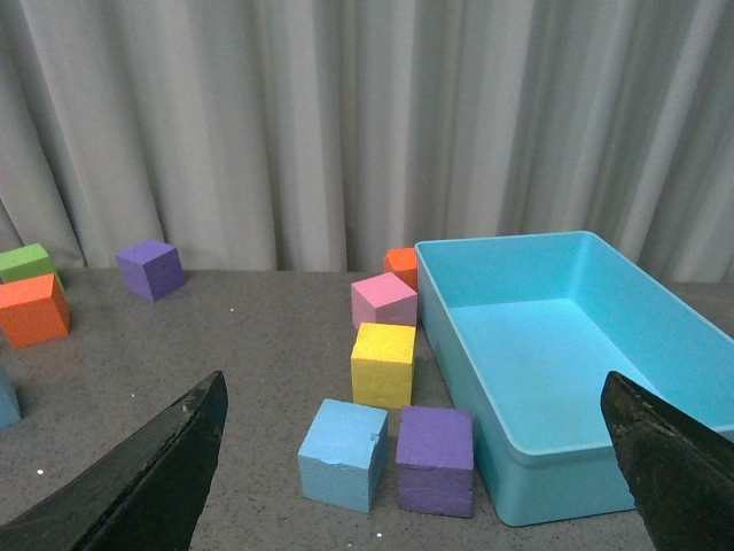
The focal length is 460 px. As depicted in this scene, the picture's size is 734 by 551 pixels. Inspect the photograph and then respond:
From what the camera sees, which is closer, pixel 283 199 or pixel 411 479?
pixel 411 479

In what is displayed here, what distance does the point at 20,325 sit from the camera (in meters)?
0.537

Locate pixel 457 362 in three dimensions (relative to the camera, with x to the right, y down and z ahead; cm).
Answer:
(8.4, 7.6, 43.1)

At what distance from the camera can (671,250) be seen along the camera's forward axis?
70.1 cm

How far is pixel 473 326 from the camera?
57.8cm

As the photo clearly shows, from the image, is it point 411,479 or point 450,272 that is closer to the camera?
point 411,479

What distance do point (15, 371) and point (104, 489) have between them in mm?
583

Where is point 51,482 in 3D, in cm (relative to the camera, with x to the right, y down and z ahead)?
(-27.5, 17.5, 39.3)

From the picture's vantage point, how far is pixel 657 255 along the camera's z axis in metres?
0.712

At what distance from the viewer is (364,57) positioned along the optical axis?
0.602m

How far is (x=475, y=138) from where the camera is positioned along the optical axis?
0.641 m

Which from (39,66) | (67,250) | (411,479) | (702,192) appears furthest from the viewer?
(67,250)

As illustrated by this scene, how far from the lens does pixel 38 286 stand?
557 millimetres

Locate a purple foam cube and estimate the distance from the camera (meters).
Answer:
[436, 459], 0.343 meters

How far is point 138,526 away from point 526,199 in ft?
2.339

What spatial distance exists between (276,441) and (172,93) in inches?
18.04

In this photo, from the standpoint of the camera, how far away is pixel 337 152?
0.631 m

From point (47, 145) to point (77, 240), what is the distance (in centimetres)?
14.7
